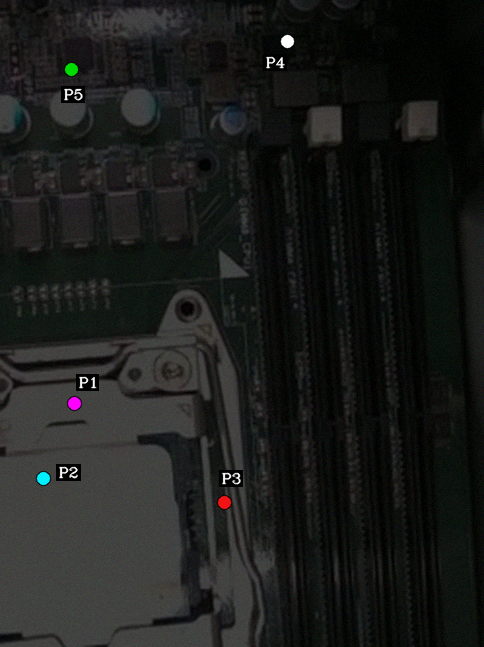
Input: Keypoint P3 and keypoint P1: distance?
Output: 4.0 cm
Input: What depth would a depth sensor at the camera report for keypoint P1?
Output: 16.4 cm
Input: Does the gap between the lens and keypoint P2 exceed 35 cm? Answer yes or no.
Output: no
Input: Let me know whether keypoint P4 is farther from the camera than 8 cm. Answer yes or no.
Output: yes
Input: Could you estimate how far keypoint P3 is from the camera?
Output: 17.2 cm
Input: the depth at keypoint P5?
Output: 16.7 cm
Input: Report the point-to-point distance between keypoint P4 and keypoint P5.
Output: 4.9 cm
